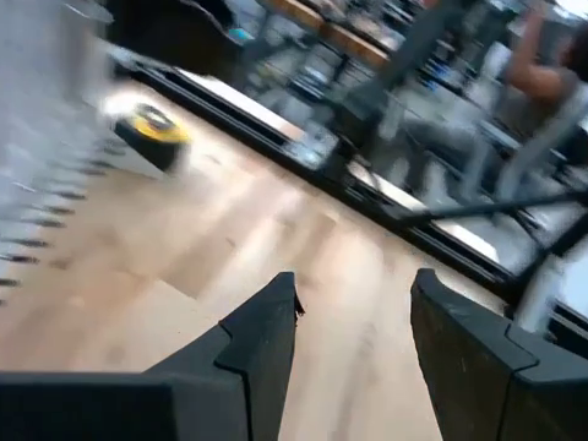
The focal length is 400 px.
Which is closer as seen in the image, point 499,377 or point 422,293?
point 499,377

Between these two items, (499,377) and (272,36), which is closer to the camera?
(499,377)

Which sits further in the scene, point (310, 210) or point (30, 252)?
point (310, 210)

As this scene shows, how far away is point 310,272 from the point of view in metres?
0.493

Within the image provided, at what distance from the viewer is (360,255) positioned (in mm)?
569

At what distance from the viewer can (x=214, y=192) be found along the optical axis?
53.4 cm

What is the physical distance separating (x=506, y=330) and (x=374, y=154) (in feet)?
1.846

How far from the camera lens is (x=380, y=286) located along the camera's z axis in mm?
532

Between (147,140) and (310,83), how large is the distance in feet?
9.258

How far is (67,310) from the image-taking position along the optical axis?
1.084ft

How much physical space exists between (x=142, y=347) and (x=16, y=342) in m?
0.086

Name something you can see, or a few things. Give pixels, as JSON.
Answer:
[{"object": "person", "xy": [562, 74]}]

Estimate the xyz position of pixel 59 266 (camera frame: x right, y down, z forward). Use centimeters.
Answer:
(-20.4, 4.0, 35.8)

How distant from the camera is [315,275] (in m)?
0.493

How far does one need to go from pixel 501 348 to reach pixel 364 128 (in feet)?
1.781

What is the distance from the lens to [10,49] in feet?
0.818

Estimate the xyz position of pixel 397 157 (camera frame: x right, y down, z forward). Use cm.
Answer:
(62.5, -37.9, 235.2)

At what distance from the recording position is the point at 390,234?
650mm
